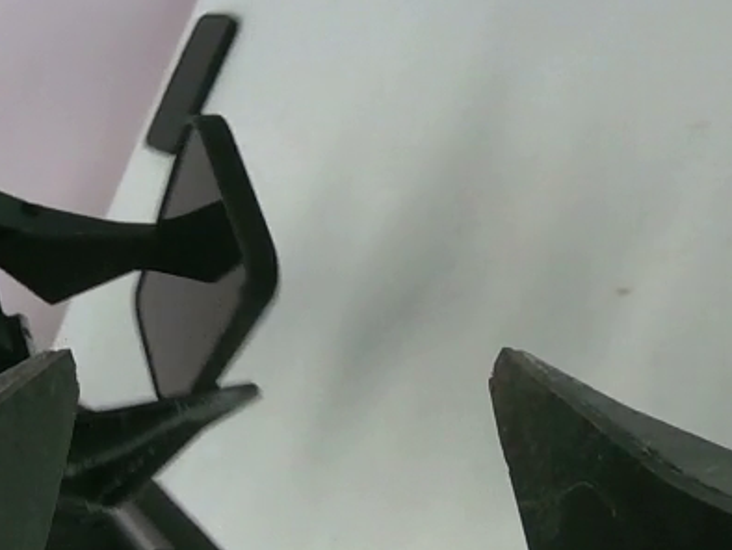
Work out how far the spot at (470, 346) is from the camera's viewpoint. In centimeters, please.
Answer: 41.1 cm.
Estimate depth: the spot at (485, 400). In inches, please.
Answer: 15.5 in.
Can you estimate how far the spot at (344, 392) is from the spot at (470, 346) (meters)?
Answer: 0.095 m.
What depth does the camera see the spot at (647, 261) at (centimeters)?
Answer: 36.1 cm.
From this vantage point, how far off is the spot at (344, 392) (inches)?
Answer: 18.2 in.
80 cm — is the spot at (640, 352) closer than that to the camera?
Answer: Yep.
